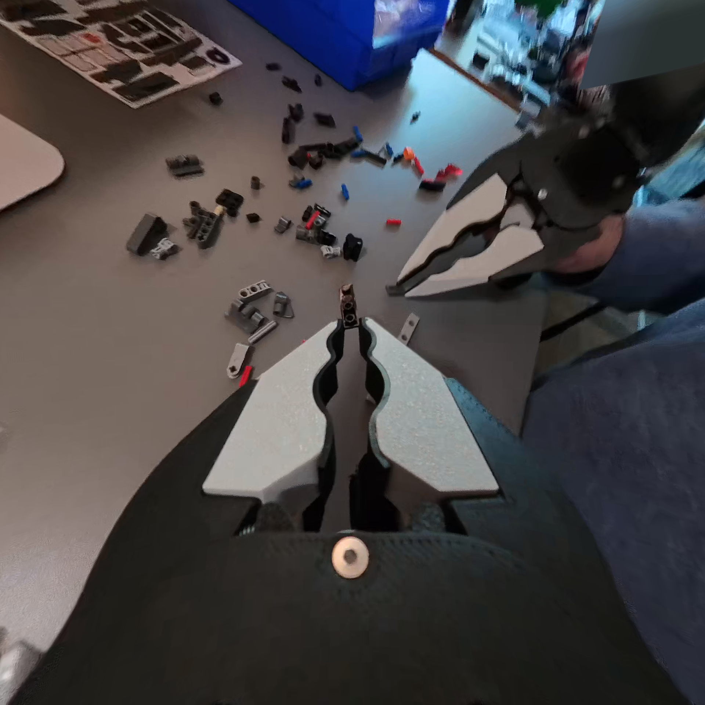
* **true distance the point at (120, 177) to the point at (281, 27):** 0.308 meters
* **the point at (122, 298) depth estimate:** 0.192 meters
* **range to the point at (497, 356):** 0.264 meters
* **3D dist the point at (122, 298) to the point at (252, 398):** 0.167 meters
